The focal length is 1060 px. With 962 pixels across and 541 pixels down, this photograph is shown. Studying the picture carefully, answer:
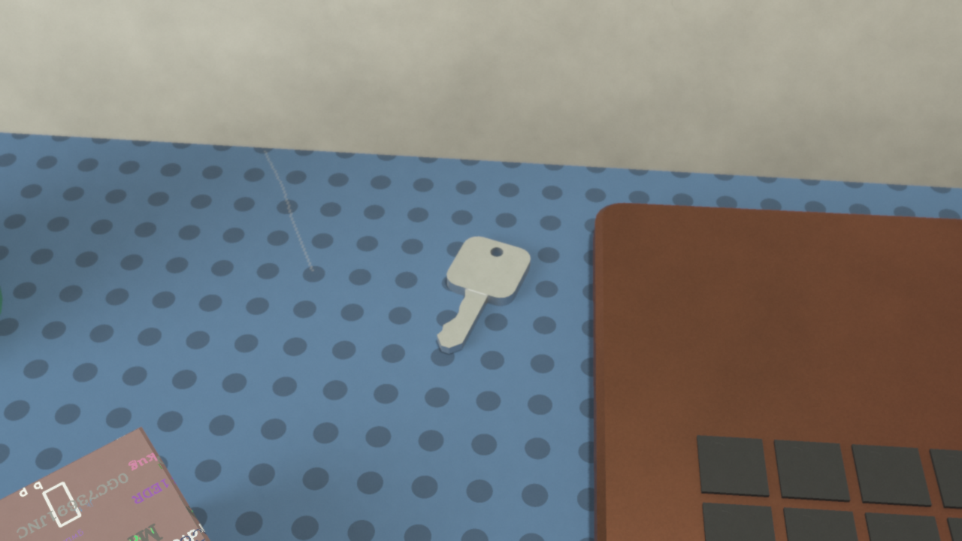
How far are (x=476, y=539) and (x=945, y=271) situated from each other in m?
0.155

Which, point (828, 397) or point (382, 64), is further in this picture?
point (382, 64)

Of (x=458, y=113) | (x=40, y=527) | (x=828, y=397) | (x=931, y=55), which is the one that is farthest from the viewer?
(x=458, y=113)

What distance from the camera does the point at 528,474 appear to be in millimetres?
272

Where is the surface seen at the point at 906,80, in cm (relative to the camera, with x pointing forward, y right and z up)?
(48.7, 19.5, 8.7)

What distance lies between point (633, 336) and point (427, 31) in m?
0.248

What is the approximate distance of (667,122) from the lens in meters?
0.516

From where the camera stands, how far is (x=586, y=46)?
488 millimetres

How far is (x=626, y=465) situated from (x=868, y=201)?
0.457 feet

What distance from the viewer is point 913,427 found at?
0.267 m

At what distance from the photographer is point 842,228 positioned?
0.315 m

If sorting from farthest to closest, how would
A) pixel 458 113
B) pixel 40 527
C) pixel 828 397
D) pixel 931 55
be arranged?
1. pixel 458 113
2. pixel 931 55
3. pixel 828 397
4. pixel 40 527

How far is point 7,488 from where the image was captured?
269 millimetres

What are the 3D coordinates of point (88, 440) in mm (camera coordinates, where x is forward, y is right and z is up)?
(279, -103, -45)

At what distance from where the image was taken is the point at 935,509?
0.825ft

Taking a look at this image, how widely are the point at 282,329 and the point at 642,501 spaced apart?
0.115 metres

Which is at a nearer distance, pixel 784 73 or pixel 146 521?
pixel 146 521

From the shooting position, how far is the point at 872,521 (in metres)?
0.248

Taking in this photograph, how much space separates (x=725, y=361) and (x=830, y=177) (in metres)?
0.284

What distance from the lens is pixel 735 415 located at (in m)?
0.270

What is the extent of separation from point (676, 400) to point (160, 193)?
179mm

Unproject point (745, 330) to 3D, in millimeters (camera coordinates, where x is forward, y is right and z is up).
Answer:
(289, 72, -16)
